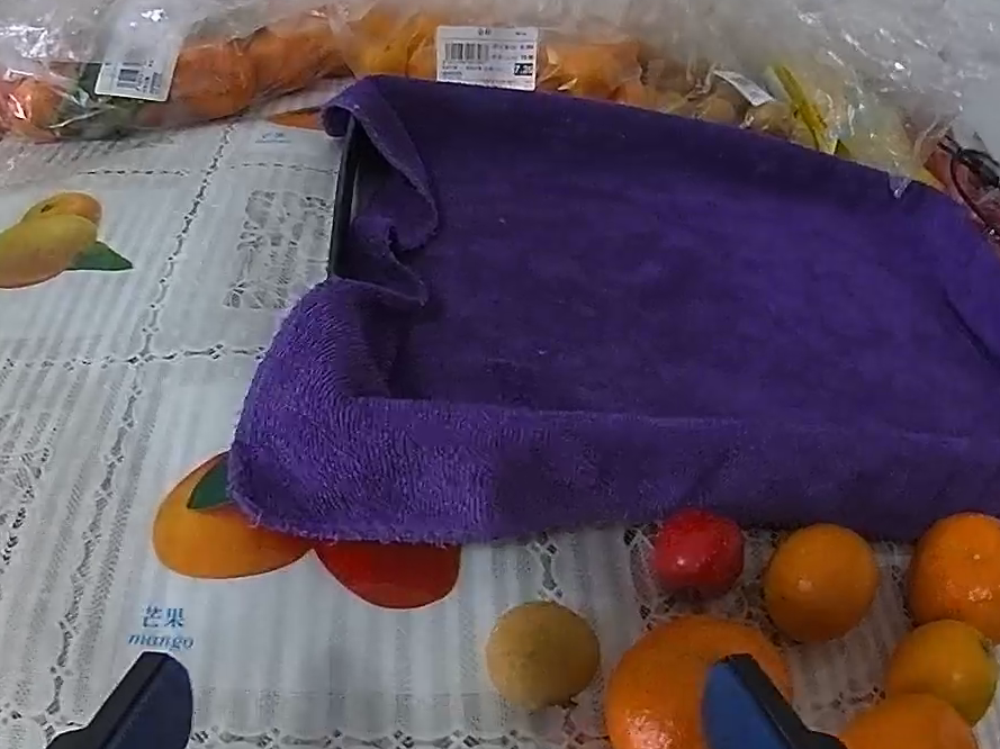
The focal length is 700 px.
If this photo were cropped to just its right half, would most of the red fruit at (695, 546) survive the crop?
yes
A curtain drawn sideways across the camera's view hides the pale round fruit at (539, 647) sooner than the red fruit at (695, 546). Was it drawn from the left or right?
left
